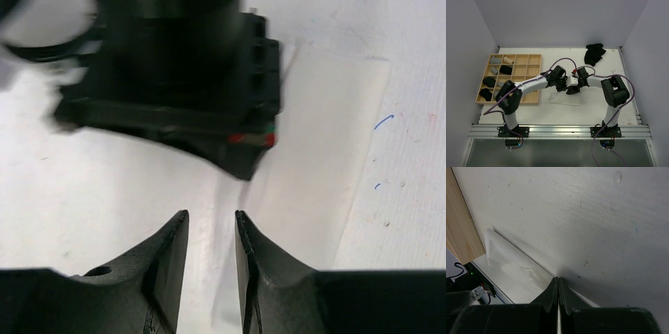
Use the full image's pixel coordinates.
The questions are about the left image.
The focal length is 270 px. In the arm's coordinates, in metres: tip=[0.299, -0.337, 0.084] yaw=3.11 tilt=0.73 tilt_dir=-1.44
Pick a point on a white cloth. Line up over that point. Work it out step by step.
White cloth: at (328, 139)
Where the gripper would land: (228, 189)
Gap right in the picture ≈ 0.076 m
Gap up in the picture ≈ 0.039 m
Picture right, in the arm's axes = (cos(yaw), sin(yaw)) = (cos(3.11), sin(3.11)) = (-1.000, 0.032)
Picture up, in the arm's axes = (-sin(yaw), cos(yaw)) = (-0.032, -1.000)
Move = gap right × picture right + gap up × picture up = 0.076 × (-1.000, 0.032) + 0.039 × (-0.032, -1.000) = (-0.077, -0.037) m
New position = tip + move = (0.299, -0.337) + (-0.077, -0.037) = (0.222, -0.374) m
Distance to move = √((-0.077)² + (-0.037)²) = 0.085 m
Lined up to begin with (within 0.02 m)? 0.085 ≥ 0.02, so no
